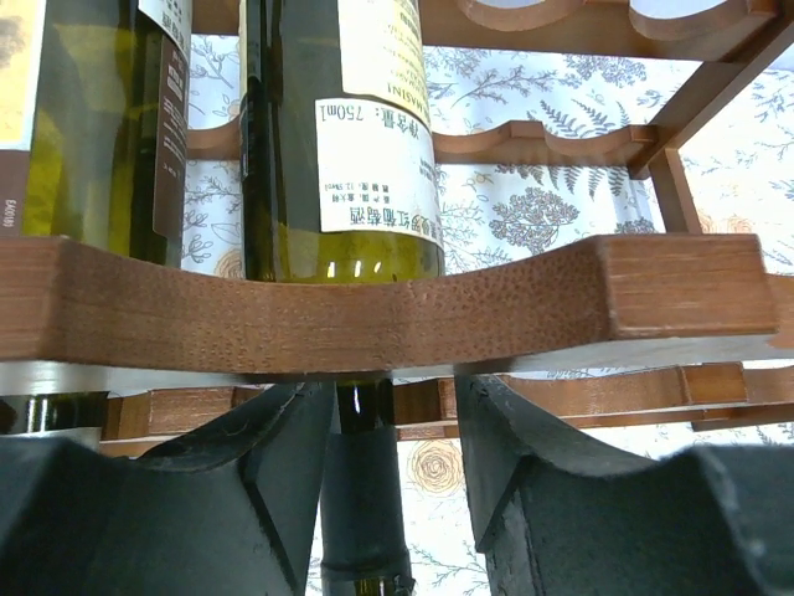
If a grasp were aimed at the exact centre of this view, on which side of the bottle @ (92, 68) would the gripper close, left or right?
right
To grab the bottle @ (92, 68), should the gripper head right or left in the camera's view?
left
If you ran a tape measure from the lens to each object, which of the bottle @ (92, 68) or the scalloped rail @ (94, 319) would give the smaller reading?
the scalloped rail
